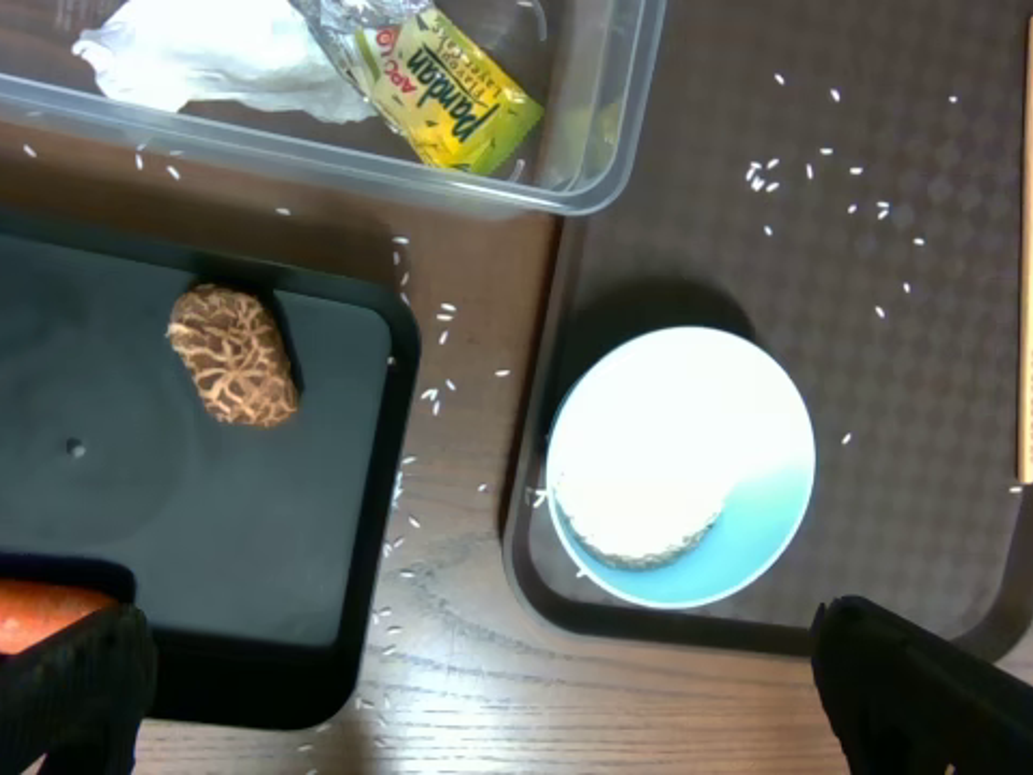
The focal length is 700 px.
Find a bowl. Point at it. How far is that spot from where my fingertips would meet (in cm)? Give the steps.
Where the fingertips would meet: at (478, 635), depth ≈ 9.5 cm
Bowl: at (687, 399), depth ≈ 32.1 cm
Forward = object depth − fingertip depth = 32.1 − 9.5 = 22.6 cm
Right of the fingertips ≈ 9.4 cm
Down from the fingertips ≈ -2.9 cm
Distance = √(forward² + right² + down²) = √(22.6² + 9.4² + (-2.9)²) = 24.6 cm
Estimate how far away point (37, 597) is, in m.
0.28
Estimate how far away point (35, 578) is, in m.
0.30
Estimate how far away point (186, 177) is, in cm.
29.5
